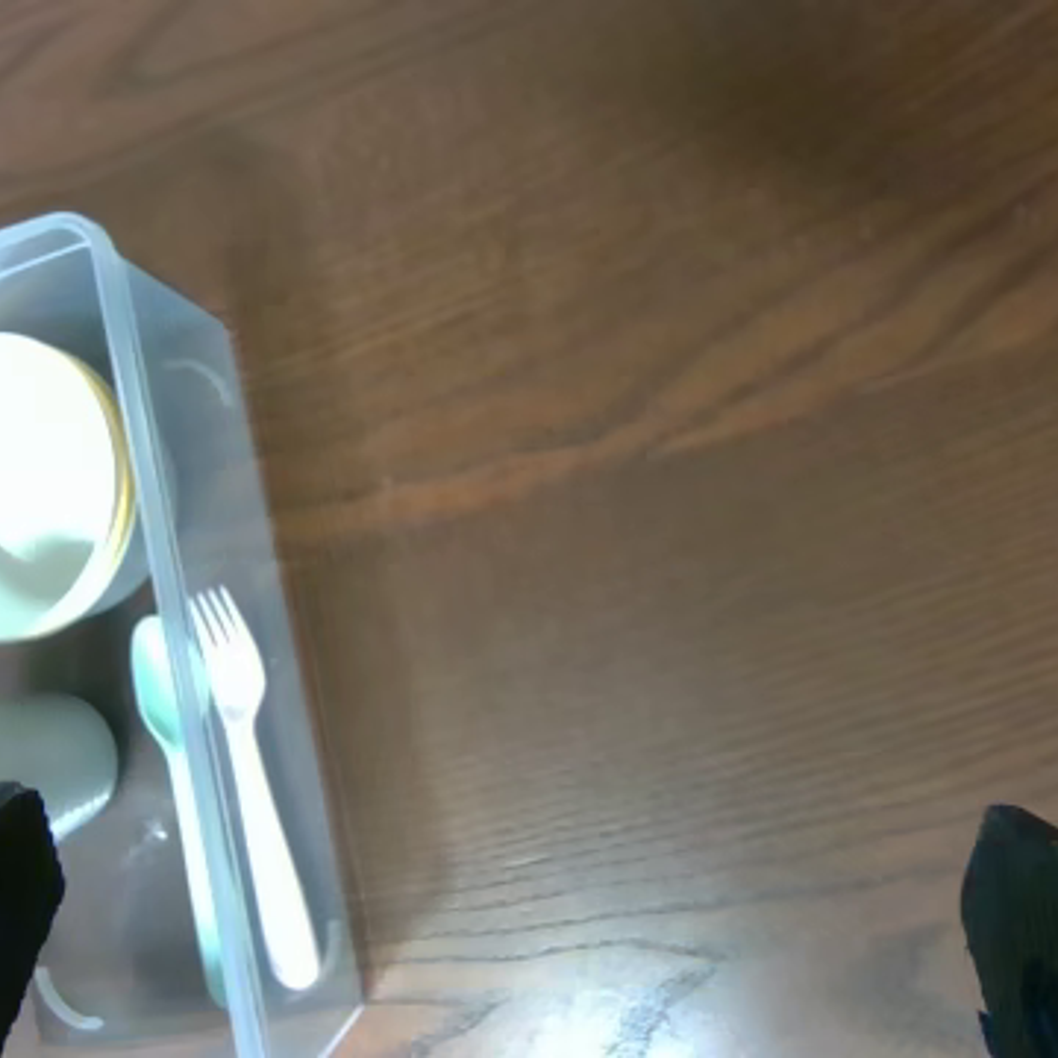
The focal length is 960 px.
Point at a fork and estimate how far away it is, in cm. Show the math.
Position in the image: (233, 662)
Edge pixels: (215, 588), (305, 986)
Apparent size = sqrt((305 - 215)^2 + (986 - 588)^2) = 408 px
Actual size: about 16.2 cm
Depth = focal length * actual size / apparent size = 960 * 16.2 / 408 = 38.1 cm
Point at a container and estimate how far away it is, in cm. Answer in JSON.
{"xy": [39, 280], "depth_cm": 33.3}
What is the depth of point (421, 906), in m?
0.37
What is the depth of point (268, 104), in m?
0.41
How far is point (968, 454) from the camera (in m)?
0.33
